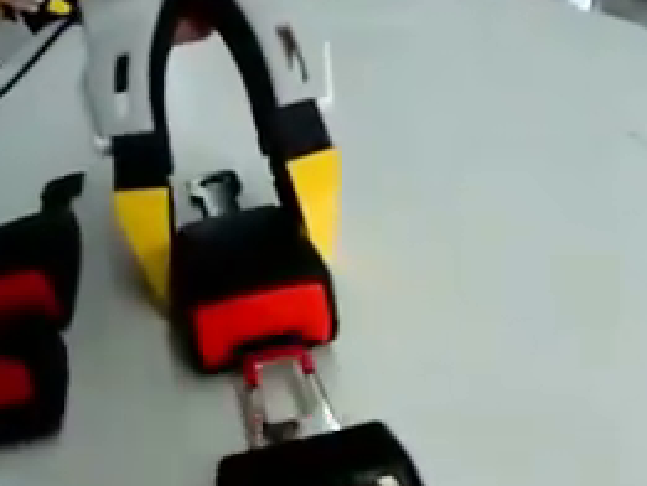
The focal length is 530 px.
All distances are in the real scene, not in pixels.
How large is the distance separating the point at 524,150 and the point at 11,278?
0.294m

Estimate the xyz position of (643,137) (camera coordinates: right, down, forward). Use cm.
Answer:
(24.5, -8.8, 34.5)

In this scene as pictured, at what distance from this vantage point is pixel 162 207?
7.31 inches

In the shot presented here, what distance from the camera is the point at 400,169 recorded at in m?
0.292

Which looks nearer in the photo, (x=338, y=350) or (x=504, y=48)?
(x=338, y=350)

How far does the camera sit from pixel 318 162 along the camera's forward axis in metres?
0.199

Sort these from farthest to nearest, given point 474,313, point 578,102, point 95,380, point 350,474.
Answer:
1. point 578,102
2. point 474,313
3. point 95,380
4. point 350,474

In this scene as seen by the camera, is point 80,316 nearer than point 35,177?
Yes

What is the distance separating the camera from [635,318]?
18.4cm

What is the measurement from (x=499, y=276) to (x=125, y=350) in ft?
0.498

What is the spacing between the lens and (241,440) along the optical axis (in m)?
0.148

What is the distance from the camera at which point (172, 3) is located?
18.2cm

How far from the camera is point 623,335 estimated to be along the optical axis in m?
0.177

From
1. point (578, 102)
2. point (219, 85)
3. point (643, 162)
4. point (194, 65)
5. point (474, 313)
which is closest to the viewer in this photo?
point (474, 313)

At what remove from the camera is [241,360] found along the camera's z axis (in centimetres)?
16.5

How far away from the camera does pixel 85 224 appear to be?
26.2 centimetres

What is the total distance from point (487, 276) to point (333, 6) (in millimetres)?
737

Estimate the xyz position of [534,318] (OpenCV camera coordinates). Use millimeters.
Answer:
(80, 27, 187)

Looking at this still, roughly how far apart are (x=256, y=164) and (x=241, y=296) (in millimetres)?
159

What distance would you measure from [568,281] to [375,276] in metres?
0.083

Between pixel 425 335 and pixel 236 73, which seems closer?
pixel 425 335

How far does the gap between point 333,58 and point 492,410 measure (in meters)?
0.437

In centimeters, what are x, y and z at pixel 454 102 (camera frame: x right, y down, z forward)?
(10.1, -11.1, 39.0)
